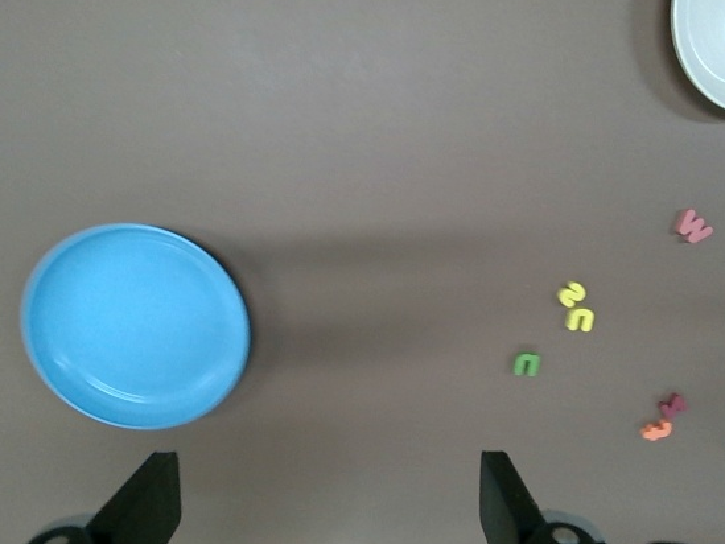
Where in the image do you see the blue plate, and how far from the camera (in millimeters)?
[135,325], 485 millimeters

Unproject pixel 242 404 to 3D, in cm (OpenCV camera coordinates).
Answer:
(-12.1, 13.4, 51.7)

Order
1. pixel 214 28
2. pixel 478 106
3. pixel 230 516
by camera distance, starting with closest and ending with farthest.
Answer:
pixel 214 28
pixel 478 106
pixel 230 516

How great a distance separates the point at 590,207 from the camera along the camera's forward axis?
19.40 inches

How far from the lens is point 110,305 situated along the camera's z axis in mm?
479

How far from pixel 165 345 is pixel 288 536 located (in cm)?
25.4

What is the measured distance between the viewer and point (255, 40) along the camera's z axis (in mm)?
435

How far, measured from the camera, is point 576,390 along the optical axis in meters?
0.54

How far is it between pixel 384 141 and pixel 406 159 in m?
0.03

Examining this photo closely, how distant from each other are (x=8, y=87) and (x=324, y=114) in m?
0.27

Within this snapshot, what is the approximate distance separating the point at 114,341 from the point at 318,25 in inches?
13.62

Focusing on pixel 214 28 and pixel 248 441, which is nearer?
pixel 214 28

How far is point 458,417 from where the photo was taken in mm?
538

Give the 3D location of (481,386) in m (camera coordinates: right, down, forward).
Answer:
(0.123, 0.118, 0.531)

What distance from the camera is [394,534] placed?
0.57 meters

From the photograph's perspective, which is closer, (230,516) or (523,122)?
(523,122)

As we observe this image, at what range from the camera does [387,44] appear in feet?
1.46

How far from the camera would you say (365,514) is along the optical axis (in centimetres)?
55.9
